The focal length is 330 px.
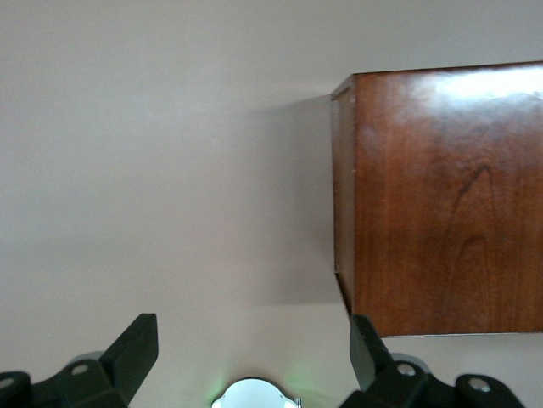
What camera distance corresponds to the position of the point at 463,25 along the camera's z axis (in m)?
0.554

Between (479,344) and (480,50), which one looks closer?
(480,50)

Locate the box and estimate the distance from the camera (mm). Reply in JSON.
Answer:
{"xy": [441, 205], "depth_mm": 408}

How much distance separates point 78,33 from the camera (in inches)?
23.04

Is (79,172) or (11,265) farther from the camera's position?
(11,265)

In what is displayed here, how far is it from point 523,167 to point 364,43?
0.326 meters

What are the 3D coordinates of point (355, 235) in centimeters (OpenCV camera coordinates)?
(10.4, 3.5, 42.5)

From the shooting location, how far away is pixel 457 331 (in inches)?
17.47

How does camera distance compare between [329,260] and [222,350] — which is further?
[222,350]

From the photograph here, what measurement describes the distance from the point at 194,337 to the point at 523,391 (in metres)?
0.705

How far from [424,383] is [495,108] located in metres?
0.392

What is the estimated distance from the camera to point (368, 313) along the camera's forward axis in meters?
0.444

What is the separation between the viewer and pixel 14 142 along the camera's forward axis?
633 millimetres

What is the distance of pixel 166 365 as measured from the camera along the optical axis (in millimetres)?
724

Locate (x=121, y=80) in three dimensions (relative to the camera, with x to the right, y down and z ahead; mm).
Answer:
(-280, -233, 599)

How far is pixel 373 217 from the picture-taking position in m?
0.416

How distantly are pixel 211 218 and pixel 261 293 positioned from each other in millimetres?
186

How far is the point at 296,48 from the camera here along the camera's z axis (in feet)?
1.882
